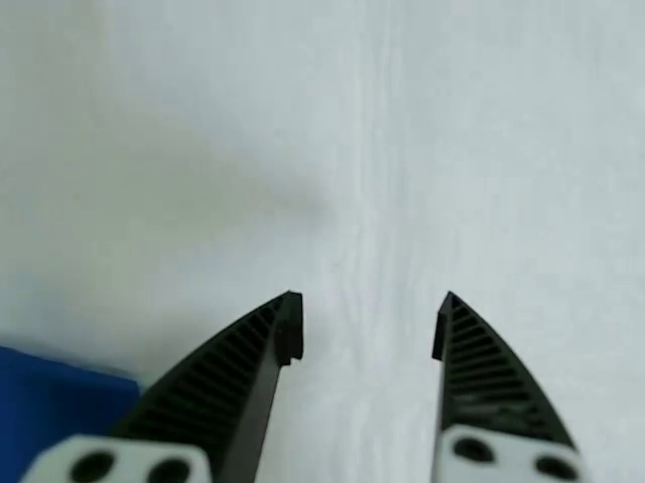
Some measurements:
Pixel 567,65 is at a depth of 157 mm.
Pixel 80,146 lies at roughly 182 mm from the camera.
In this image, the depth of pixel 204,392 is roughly 93 mm.
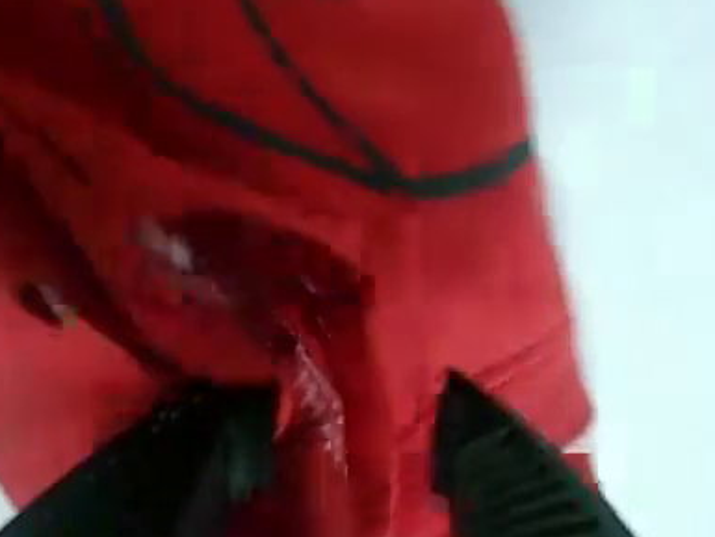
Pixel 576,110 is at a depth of 169 mm.
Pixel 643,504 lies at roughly 213 mm from the camera.
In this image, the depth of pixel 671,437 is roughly 208 mm.
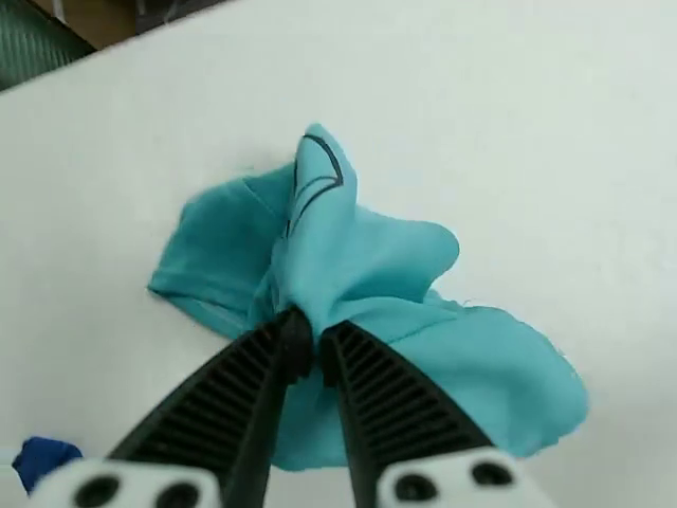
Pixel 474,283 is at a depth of 311 mm.
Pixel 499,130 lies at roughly 328 mm from the camera.
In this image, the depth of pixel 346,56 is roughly 360 mm.
